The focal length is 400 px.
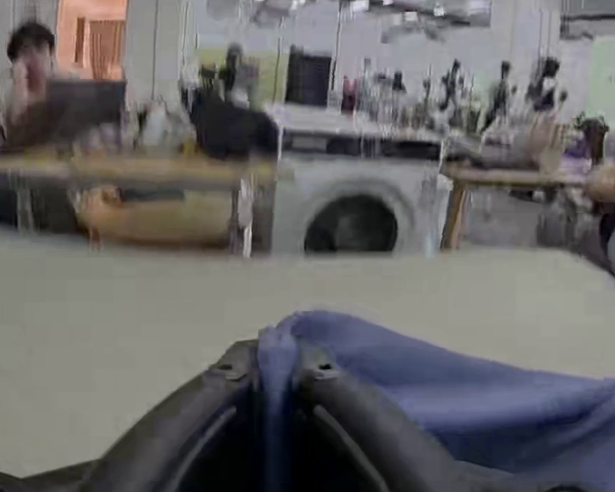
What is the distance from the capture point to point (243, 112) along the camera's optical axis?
1.165 m

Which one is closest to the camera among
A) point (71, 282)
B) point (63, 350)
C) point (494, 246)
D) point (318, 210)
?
point (63, 350)

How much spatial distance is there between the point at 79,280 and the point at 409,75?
8.884 m

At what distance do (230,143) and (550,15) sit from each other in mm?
6879

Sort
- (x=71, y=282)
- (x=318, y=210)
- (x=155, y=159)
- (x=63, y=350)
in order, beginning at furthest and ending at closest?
1. (x=318, y=210)
2. (x=155, y=159)
3. (x=71, y=282)
4. (x=63, y=350)

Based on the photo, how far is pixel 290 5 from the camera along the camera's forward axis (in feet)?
22.737

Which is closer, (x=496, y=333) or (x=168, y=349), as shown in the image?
(x=168, y=349)

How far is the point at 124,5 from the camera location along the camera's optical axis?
4.645m

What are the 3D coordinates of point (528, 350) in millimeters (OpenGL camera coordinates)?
(438, -224, -714)

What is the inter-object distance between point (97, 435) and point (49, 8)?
20.684 feet

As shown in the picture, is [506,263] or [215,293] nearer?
[215,293]

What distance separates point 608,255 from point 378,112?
3.600ft

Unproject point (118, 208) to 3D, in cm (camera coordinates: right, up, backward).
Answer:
(-78.0, 13.6, -151.3)

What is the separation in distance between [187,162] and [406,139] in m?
0.721

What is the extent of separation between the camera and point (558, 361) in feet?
2.227

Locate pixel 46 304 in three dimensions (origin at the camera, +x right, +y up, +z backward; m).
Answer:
(-0.491, -0.133, -0.652)

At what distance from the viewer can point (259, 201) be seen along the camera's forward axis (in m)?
1.312

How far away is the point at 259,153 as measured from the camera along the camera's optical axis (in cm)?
123.0

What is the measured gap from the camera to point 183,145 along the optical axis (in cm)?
117.8

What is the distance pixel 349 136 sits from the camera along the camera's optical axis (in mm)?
1232

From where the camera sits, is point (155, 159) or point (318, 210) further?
point (318, 210)

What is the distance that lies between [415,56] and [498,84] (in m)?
3.913

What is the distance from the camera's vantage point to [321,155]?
4.039 ft
